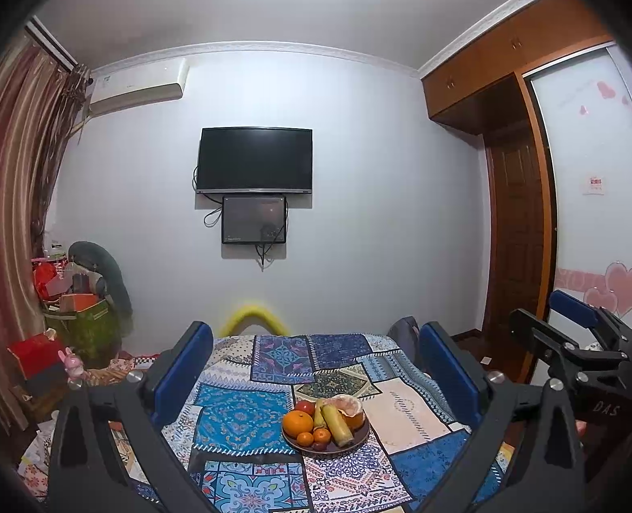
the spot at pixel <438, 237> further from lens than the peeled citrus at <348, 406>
yes
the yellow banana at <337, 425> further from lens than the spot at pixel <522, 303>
no
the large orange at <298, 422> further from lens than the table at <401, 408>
no
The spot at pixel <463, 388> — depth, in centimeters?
7.8 centimeters
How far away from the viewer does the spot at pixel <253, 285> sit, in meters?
1.559 meters
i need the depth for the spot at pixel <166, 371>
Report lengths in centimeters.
8.2 centimeters
